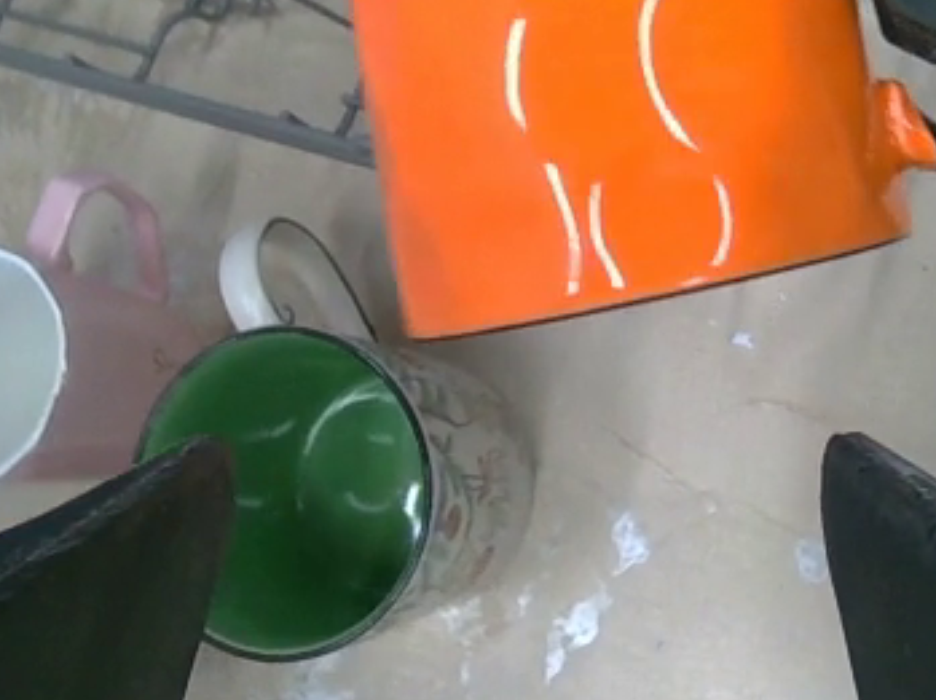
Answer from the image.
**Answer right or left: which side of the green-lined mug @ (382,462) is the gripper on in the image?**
right

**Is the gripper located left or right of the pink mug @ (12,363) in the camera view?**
right

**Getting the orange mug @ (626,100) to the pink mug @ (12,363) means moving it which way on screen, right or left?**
left

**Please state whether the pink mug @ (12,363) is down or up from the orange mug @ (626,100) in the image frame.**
down

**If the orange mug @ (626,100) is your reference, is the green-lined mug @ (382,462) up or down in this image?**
down

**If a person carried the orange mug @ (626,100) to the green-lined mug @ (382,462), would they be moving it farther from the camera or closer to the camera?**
farther

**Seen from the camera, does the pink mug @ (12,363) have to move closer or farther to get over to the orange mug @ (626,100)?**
closer

